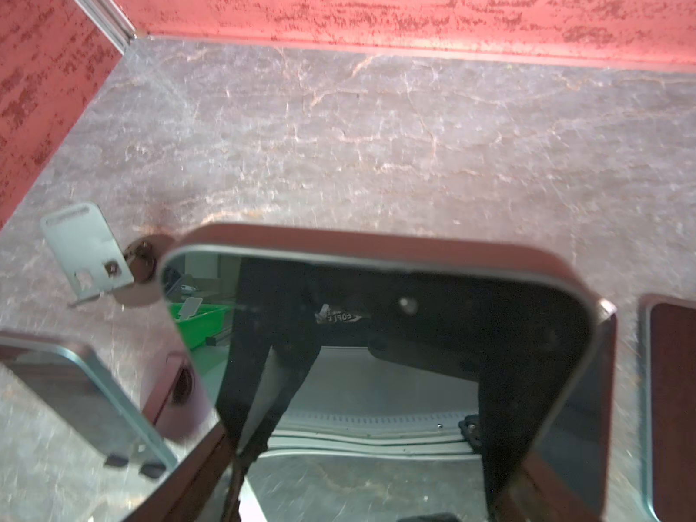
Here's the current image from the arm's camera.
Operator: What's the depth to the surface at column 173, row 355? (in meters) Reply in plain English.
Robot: From the lens, the surface at column 173, row 355 is about 0.290 meters away.
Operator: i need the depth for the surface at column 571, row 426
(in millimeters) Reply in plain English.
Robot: The camera sees the surface at column 571, row 426 at a depth of 217 millimeters.
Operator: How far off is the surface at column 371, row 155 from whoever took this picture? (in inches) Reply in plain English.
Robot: The surface at column 371, row 155 is at a depth of 13.4 inches.
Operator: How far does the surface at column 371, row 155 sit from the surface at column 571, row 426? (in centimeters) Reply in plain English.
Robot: The surface at column 571, row 426 and the surface at column 371, row 155 sit about 29.6 centimeters from each other.
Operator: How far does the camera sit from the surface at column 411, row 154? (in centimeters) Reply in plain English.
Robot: The camera sees the surface at column 411, row 154 at a depth of 32.9 centimeters.
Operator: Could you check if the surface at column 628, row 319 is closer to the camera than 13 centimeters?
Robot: No
